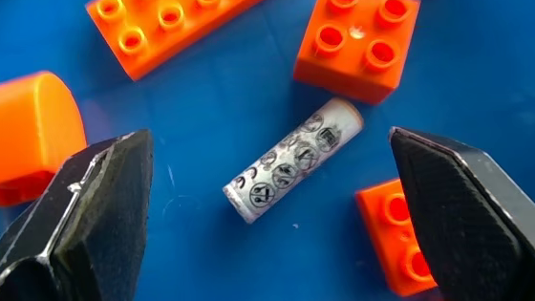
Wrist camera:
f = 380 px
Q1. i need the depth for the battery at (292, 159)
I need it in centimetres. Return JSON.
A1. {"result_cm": 11.8}

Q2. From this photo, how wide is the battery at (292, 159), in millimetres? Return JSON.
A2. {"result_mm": 14}

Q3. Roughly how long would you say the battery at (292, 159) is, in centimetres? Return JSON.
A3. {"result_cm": 5.1}

